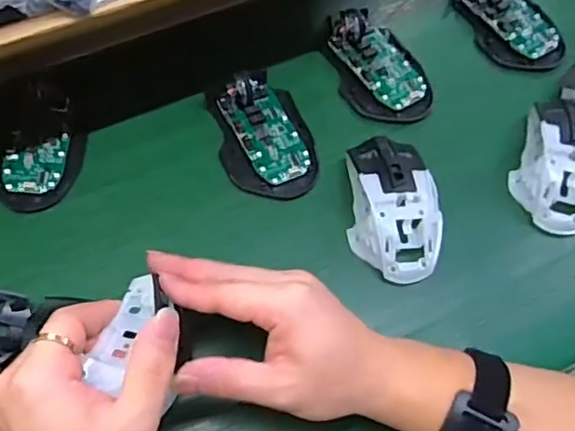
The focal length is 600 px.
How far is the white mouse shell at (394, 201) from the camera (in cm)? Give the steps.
Edges: (394, 140), (396, 285)
Physical span ≈ 10.7 cm
Span in the image = √((396 − 394)² + (285 − 140)²) = 145 px
Distance from the camera = focal length × physical span / span in the image = 600 × 10.7 / 145 = 44.3 cm
